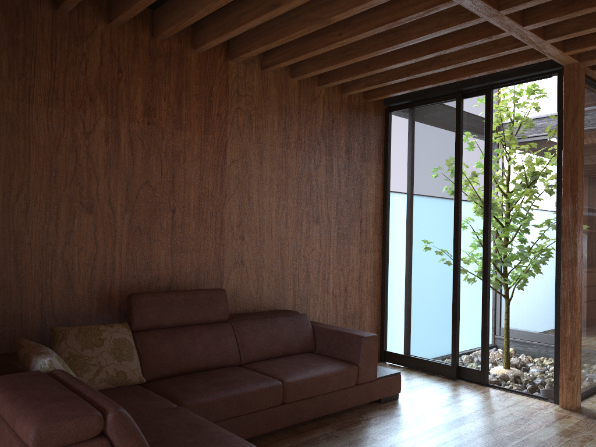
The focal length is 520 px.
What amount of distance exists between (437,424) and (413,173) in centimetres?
212

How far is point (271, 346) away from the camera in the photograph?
3.31 meters

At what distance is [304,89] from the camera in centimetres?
400

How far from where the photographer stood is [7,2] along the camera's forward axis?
2631 mm

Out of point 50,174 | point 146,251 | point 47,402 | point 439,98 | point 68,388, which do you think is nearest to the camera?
point 47,402

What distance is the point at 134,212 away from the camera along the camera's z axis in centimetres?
308

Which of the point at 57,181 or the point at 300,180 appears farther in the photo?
the point at 300,180

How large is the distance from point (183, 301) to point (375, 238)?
6.73ft

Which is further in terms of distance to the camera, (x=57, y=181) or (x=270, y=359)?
(x=270, y=359)

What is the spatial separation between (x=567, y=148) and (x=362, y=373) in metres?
2.02

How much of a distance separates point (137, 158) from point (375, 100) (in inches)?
87.6

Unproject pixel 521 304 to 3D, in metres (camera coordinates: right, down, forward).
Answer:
(2.42, 0.87, 5.80)

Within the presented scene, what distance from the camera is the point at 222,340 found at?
3.10 meters

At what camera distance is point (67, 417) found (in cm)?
150

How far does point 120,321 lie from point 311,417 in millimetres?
1241

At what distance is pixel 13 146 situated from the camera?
265cm

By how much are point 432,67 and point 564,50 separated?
32.9 inches

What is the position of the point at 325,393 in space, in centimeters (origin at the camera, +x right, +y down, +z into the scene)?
(11, 98, 305)

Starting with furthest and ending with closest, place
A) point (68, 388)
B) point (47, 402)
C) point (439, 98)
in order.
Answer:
point (439, 98) → point (68, 388) → point (47, 402)

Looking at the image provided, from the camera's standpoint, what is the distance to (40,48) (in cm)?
274

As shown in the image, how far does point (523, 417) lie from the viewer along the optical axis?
10.6 ft

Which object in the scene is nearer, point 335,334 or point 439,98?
point 335,334

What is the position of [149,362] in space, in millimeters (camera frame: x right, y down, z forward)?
(-841, 730, 2761)
